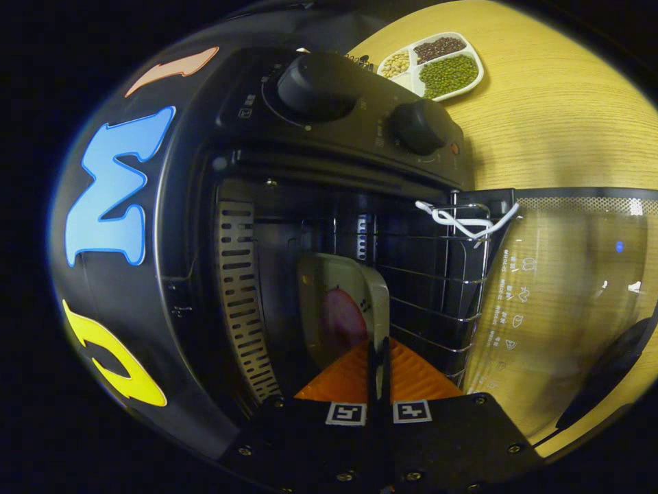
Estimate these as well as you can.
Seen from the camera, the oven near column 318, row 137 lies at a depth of 7.5 cm.
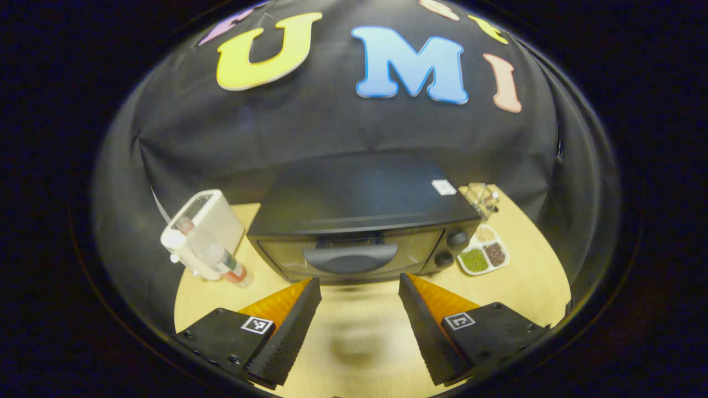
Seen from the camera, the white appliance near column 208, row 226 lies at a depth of 30.9 cm.
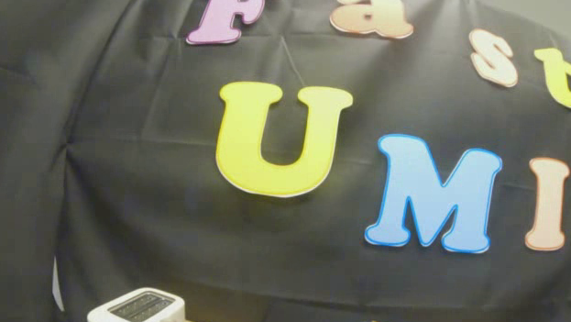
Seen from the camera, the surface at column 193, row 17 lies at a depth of 89.4 cm.
